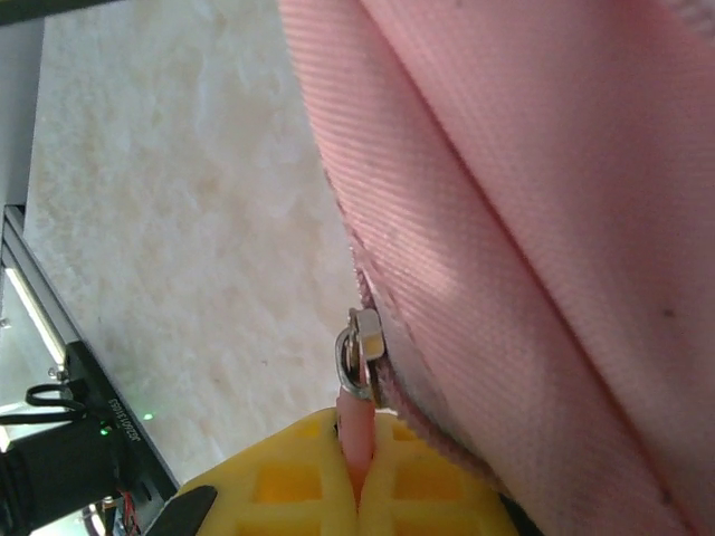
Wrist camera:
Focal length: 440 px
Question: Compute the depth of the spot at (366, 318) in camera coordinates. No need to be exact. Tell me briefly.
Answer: 7 centimetres from the camera.

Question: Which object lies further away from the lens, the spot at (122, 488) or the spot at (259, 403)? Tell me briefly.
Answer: My answer is the spot at (122, 488).

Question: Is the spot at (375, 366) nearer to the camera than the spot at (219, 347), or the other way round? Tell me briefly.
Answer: The spot at (375, 366) is the nearer one.

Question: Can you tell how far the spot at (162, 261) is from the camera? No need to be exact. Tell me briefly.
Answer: It's about 28 centimetres away.

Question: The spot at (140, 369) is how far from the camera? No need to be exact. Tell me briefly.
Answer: I'd say 31 centimetres.

